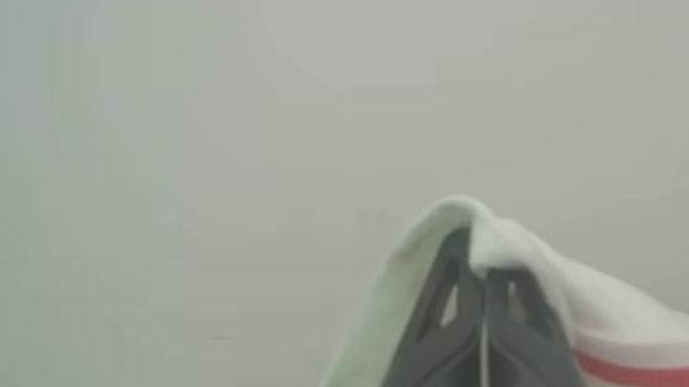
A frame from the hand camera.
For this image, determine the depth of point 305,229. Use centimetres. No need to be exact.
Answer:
That's 44 centimetres.
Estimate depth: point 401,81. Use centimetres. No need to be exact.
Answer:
It's roughly 41 centimetres from the lens.
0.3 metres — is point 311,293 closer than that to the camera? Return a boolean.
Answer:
False
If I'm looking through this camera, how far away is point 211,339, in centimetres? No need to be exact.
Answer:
It's roughly 47 centimetres from the lens.
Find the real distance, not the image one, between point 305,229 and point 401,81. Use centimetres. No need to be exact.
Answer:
12 centimetres
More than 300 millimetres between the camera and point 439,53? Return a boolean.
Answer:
True
